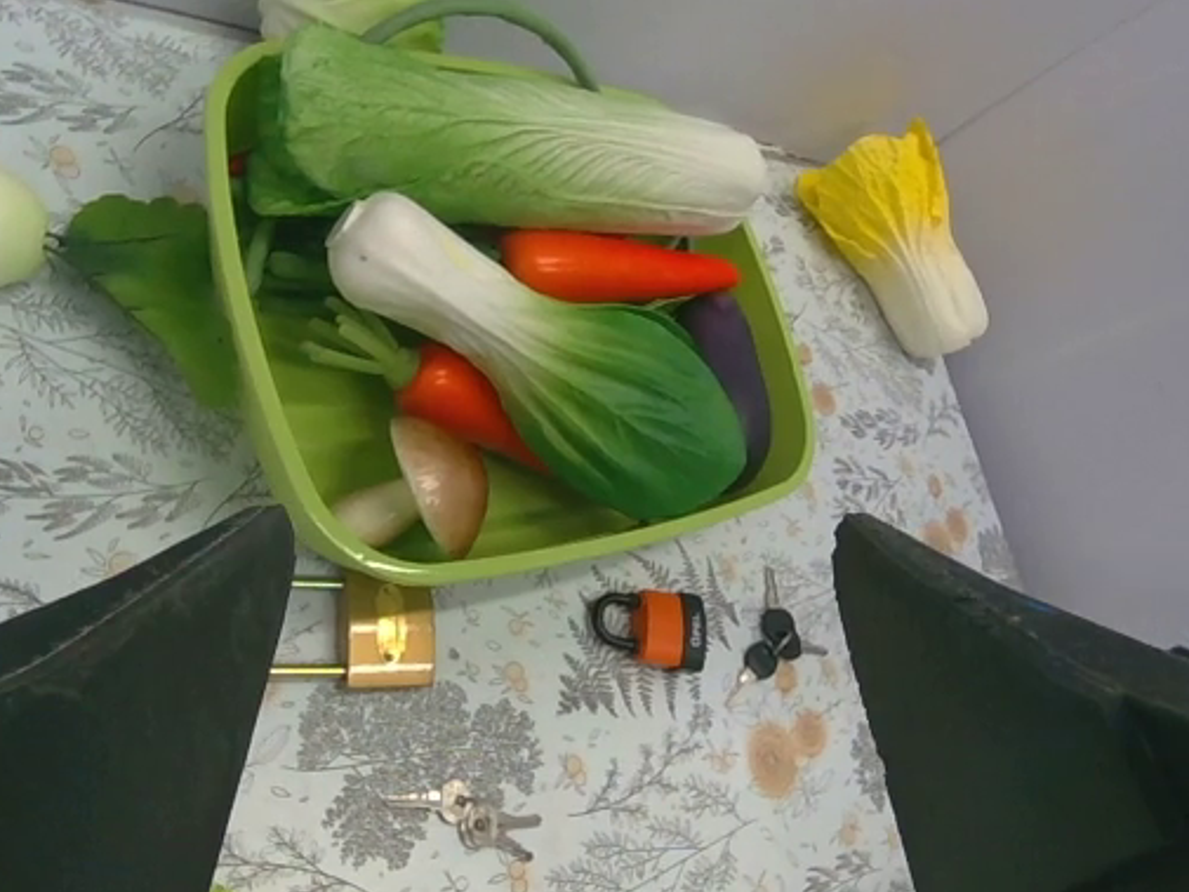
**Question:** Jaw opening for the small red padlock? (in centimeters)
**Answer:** 4.0

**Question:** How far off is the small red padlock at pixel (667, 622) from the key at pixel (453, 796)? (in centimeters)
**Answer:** 15.8

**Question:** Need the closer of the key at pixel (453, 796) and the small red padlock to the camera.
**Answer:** key

